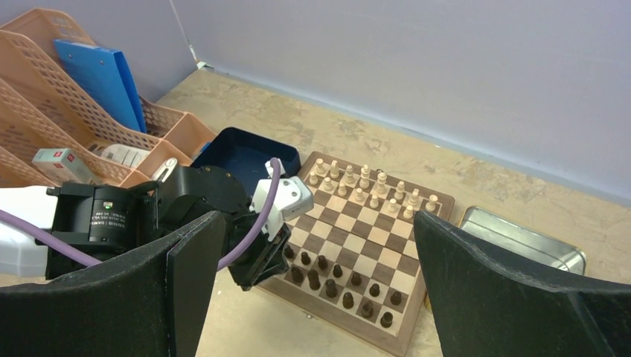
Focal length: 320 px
To be level with the board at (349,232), the gripper must still advance 0.20 meters.
The arm's lateral step to align the jaws with the board is 0.05 meters right.
